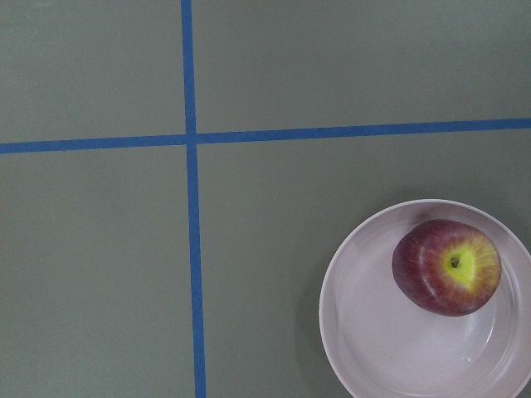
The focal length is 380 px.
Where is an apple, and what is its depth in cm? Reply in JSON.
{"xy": [446, 263], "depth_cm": 29.7}
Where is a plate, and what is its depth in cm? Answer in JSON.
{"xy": [393, 348], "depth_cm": 35.5}
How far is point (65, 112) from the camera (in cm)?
38.0
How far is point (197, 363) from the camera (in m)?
0.364
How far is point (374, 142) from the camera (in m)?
0.373
